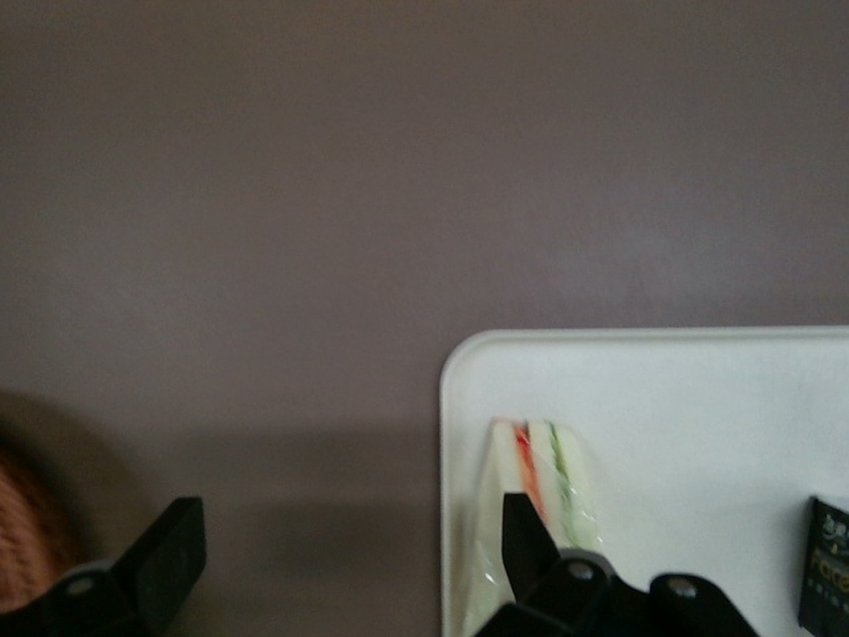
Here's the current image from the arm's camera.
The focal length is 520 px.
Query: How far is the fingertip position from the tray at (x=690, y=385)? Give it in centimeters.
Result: 21.6 cm
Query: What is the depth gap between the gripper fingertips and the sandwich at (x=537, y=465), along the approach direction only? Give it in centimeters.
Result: 12.9 cm
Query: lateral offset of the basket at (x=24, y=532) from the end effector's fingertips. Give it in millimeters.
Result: 197 mm left
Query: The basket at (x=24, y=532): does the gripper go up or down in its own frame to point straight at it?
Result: down
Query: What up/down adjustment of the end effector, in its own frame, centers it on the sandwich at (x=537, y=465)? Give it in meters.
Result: 0.051 m down
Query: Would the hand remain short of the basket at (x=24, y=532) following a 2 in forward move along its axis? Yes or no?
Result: yes
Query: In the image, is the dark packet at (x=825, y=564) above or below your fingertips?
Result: below
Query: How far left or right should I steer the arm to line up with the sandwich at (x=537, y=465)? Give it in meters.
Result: 0.077 m right
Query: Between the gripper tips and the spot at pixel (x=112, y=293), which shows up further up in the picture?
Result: the spot at pixel (x=112, y=293)
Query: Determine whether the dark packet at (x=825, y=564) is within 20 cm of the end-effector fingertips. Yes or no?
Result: no
